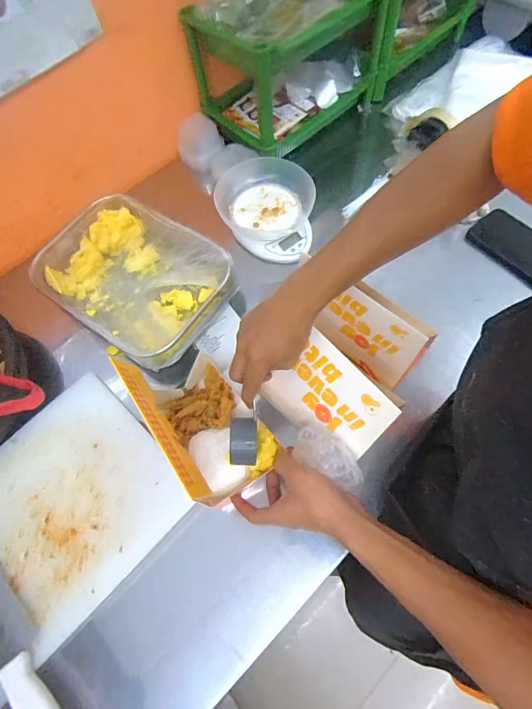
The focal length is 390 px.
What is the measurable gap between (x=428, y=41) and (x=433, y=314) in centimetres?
61.3

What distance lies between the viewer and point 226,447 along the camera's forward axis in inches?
18.93

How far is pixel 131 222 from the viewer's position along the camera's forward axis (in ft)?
2.081

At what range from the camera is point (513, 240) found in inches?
22.68

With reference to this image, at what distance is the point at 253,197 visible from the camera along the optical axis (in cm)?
65.4

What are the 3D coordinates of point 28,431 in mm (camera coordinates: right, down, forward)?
(-328, 107, 534)

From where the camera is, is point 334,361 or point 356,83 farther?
point 356,83

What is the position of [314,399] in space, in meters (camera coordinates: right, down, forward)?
(0.057, 0.052, 0.453)

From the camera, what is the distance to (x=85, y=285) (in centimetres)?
63.6

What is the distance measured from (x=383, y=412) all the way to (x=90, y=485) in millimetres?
379

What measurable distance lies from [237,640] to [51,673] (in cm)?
21.3

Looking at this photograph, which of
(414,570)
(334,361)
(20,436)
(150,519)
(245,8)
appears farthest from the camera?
(245,8)

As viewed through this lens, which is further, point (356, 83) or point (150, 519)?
point (356, 83)

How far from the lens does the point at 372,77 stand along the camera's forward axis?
72.2cm

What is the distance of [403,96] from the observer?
29.13 inches

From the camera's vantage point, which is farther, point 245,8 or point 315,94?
point 315,94

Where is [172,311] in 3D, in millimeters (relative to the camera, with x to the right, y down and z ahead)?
(-145, -67, 599)

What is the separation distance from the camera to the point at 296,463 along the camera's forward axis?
0.433m

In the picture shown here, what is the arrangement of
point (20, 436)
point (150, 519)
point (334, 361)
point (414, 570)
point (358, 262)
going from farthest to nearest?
point (20, 436) → point (150, 519) → point (334, 361) → point (358, 262) → point (414, 570)

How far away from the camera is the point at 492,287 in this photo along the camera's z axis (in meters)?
0.585

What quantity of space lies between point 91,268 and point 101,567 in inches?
17.32

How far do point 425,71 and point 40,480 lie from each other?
3.478 ft

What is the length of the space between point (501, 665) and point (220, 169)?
2.467 feet
